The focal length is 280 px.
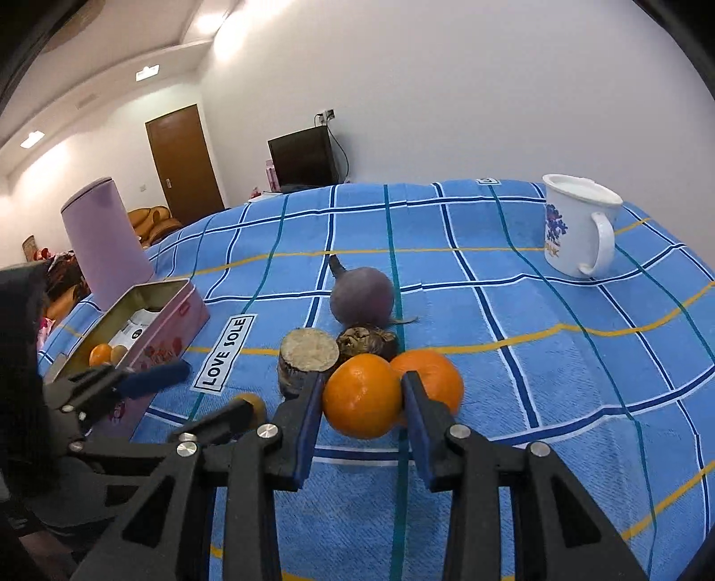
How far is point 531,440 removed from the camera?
0.392 ft

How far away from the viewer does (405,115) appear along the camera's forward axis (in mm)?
1183

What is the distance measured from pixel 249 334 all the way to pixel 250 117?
2965 mm

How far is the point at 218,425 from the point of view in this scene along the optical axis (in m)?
0.114

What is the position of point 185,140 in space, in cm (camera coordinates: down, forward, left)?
(-257.4, 298.5, 268.2)

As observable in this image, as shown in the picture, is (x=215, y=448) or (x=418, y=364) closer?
(x=215, y=448)

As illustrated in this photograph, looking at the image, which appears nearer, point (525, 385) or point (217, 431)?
point (217, 431)

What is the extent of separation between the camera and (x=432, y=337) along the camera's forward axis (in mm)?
203

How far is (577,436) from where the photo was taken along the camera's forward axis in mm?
108

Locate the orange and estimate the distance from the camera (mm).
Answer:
(362, 396), 103 mm

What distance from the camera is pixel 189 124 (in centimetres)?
290.3

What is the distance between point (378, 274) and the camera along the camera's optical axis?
20.4 centimetres

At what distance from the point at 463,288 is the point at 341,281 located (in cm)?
11.7

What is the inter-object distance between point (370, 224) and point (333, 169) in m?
1.528

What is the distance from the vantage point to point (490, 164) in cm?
104.0

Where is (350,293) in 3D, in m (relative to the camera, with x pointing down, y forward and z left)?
(-0.010, 0.198, 0.007)

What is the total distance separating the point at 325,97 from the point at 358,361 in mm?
1977

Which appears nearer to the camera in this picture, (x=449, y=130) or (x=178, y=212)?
(x=449, y=130)
